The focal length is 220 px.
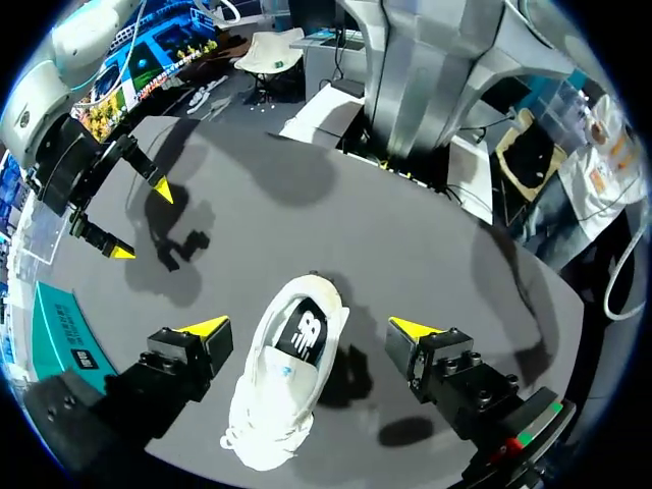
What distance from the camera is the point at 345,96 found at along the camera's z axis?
79.3 cm

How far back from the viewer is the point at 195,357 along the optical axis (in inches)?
2.39

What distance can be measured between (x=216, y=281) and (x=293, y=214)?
0.530 feet

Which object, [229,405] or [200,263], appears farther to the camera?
[200,263]

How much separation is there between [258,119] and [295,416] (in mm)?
1885

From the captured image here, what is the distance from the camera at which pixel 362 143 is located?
2.624 ft

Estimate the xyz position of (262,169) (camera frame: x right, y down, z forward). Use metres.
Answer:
(-0.104, -0.137, 0.374)

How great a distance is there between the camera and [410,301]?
287 mm

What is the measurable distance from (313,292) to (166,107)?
2.987m

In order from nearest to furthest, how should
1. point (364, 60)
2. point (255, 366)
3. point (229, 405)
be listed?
1. point (255, 366)
2. point (229, 405)
3. point (364, 60)

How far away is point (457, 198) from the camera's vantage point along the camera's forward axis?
60.0cm

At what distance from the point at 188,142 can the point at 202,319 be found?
0.415 metres

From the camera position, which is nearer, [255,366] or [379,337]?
[255,366]

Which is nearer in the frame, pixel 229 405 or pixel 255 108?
pixel 229 405

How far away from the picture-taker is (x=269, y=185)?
1.181 ft

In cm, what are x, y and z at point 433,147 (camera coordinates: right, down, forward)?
(38.8, -32.6, 60.2)

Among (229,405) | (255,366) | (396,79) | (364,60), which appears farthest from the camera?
(364,60)

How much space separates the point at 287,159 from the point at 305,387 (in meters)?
0.364

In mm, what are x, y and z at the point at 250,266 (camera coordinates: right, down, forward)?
(-102, 34, 310)

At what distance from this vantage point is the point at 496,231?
32.1 cm

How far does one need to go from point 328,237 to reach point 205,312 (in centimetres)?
22.2

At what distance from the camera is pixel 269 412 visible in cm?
15.6

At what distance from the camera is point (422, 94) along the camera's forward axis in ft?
1.338
